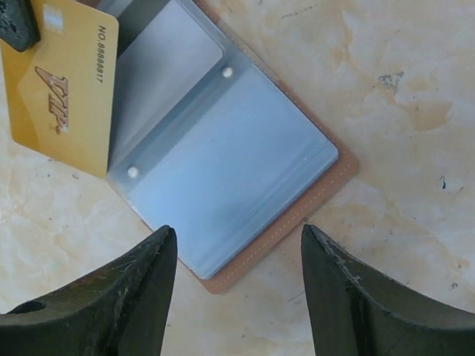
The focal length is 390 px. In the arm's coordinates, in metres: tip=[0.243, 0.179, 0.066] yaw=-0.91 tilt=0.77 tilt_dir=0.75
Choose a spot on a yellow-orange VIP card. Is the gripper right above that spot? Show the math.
Yellow-orange VIP card: at (61, 73)
Spot straight below the gripper: (247, 212)
Offset right in the image ≈ -0.079 m
Offset up in the image ≈ 0.065 m
Image right, in the arm's axes = (cos(yaw), sin(yaw)) = (cos(-0.91), sin(-0.91)) = (0.614, -0.790)
Image up, in the arm's axes = (-sin(yaw), cos(yaw)) = (0.790, 0.614)
Move = offset right · image right + offset up · image up = -0.079 · (0.614, -0.790) + 0.065 · (0.790, 0.614) = (0.003, 0.102) m
Goal = tip + move = (0.243, 0.179) + (0.003, 0.102) = (0.246, 0.281) m
Length of the move = √(0.003² + 0.102²) = 0.102 m
Lined up (within 0.02 m)? 0.102 ≥ 0.02, so no
